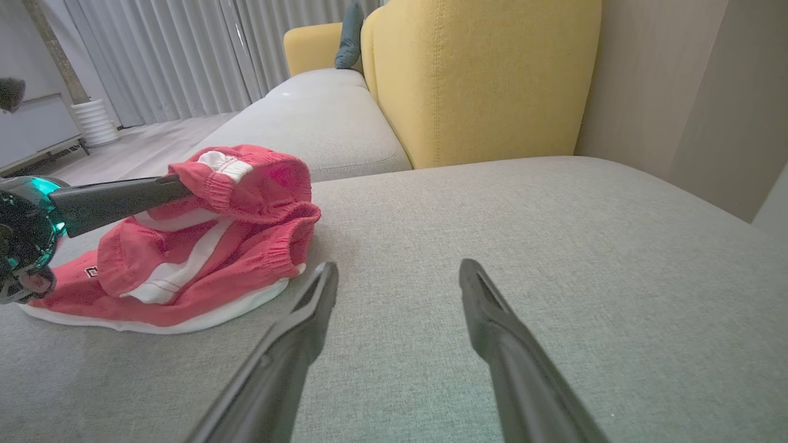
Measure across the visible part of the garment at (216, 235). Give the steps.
True size ≈ 18.6 cm
Endpoints: (113, 328), (300, 161)
Apparent size = √((300 − 113)² + (328 − 161)²) = 251 px
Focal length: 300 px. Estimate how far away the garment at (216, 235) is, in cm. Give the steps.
Distance from the camera = focal length × true size ÷ apparent size = 300 × 18.6 ÷ 251 = 22.2 cm
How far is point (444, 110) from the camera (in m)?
0.528
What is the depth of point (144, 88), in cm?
313.8
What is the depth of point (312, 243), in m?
0.282
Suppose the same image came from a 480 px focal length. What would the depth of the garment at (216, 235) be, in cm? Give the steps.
Distance from the camera = focal length × true size ÷ apparent size = 480 × 18.6 ÷ 251 = 35.6 cm
